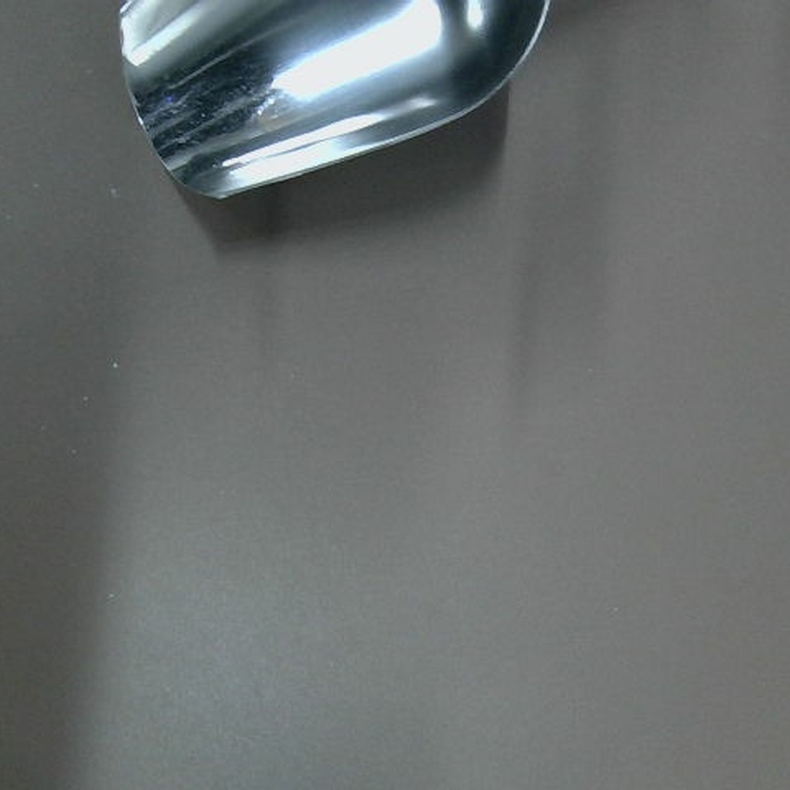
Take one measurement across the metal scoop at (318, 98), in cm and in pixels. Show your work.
Actual span ≈ 12.3 cm
Edge pixels: (134, 98), (486, 98)
Apparent span = 486 − 134 = 352 px
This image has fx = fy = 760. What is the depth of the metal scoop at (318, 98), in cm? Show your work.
Depth = focal length × actual span ÷ apparent span = 760 × 12.3 ÷ 352 = 26.6 cm
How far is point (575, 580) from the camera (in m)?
0.309
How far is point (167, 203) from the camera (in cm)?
28.1
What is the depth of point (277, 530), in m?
0.295
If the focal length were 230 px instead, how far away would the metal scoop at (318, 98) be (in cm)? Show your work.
Depth = focal length × actual span ÷ apparent span = 230 × 12.3 ÷ 352 = 8.0 cm
